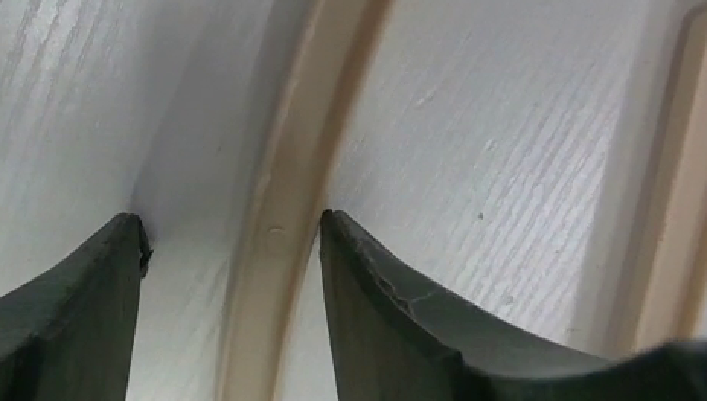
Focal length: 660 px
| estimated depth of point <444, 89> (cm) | 14.5 |
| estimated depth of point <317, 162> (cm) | 14.4 |
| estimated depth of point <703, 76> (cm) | 15.5 |
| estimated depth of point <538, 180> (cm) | 15.8 |
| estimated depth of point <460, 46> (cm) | 14.2 |
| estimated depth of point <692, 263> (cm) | 17.5 |
